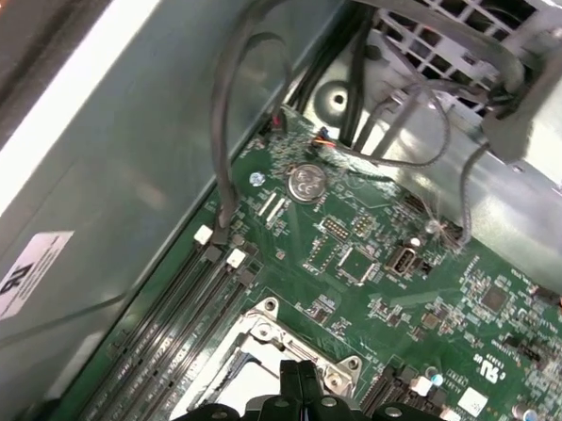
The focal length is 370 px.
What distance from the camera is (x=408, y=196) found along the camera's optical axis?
0.203 m

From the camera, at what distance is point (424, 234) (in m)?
0.205

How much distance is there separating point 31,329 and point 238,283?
97 millimetres

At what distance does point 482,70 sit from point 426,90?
0.035 meters

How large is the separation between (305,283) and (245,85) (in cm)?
10.8

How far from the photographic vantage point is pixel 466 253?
205mm

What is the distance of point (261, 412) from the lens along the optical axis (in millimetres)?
103

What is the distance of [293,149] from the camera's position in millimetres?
210

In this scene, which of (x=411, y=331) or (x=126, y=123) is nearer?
(x=126, y=123)

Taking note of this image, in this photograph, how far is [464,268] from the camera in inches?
8.03

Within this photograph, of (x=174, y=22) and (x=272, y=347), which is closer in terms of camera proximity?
(x=174, y=22)

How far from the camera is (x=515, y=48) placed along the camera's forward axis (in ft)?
0.512

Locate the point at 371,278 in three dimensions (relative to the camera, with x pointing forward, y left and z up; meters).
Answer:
(0.204, -0.050, -0.038)

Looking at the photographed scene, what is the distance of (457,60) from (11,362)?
0.756 ft

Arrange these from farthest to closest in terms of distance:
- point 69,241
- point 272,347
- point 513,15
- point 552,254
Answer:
1. point 552,254
2. point 272,347
3. point 513,15
4. point 69,241

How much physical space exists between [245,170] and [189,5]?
0.125 metres

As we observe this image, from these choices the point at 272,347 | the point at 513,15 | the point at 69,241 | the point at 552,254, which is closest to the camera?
the point at 69,241

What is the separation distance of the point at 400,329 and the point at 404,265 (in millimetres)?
38

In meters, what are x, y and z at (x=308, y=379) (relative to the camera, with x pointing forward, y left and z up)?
(0.132, -0.010, -0.061)

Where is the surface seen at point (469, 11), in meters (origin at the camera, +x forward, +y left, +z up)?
(0.157, -0.080, 0.084)

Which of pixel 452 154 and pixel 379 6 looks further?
pixel 452 154

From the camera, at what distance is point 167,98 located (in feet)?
0.350

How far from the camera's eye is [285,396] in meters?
0.114
